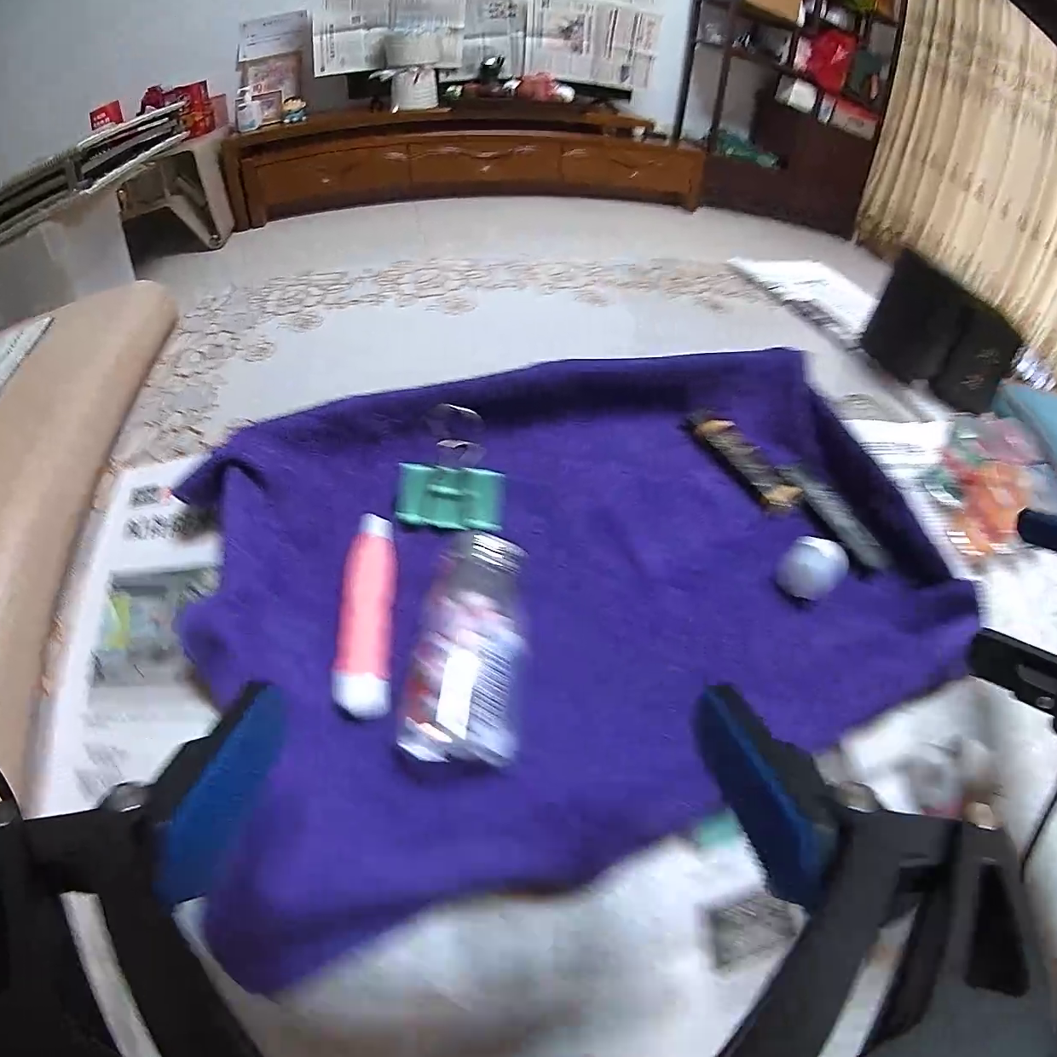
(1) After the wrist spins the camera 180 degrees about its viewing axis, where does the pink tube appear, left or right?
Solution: right
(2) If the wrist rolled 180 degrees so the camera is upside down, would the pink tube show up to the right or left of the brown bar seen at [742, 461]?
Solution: right
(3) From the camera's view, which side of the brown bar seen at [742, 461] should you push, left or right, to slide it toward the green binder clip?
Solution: right
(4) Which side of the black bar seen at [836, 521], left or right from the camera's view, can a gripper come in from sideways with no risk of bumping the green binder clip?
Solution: right
